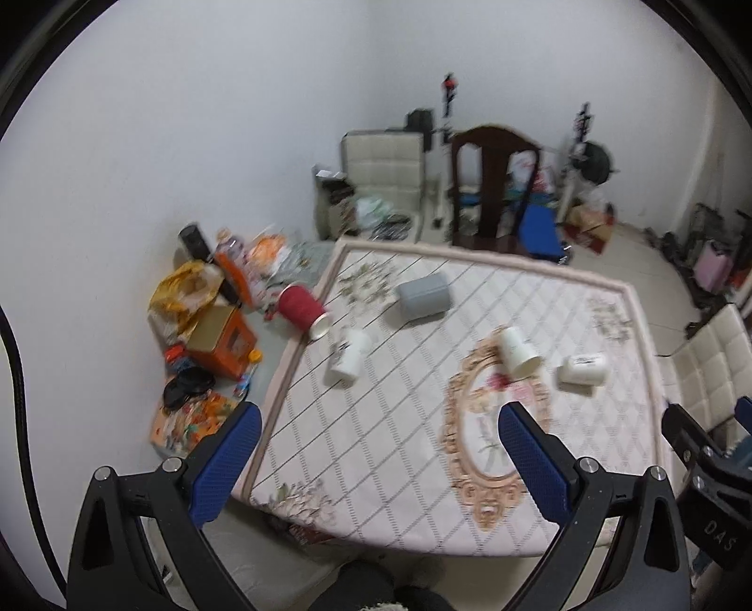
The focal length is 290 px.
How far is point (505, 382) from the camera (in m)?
0.518
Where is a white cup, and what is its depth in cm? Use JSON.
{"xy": [583, 369], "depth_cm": 45.6}
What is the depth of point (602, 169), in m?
1.314
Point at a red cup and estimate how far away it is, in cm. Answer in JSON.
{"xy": [301, 308], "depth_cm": 58.9}
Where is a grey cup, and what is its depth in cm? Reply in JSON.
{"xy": [424, 297], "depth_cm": 57.7}
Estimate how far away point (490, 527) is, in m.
0.358
